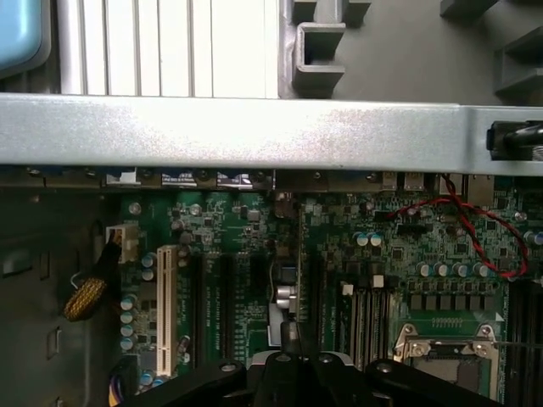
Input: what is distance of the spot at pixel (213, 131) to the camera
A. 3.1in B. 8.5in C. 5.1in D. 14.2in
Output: A
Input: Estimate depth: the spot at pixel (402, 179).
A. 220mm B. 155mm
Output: A
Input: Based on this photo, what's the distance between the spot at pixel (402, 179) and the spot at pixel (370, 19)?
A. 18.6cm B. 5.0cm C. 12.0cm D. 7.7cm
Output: C
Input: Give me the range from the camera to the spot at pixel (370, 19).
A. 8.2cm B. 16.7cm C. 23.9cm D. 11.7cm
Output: C
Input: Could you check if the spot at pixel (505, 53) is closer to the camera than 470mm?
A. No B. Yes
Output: B
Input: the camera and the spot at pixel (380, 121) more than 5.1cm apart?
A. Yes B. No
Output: A
